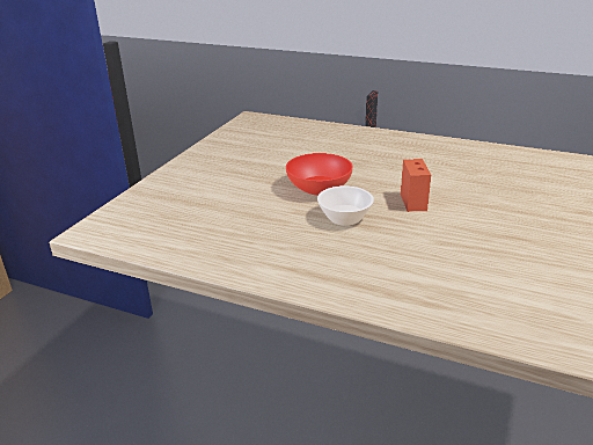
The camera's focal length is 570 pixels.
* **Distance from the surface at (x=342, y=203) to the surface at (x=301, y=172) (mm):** 138
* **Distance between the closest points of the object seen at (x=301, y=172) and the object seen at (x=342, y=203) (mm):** 11
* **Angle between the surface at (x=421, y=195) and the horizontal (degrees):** 90
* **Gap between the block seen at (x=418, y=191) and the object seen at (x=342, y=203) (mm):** 64
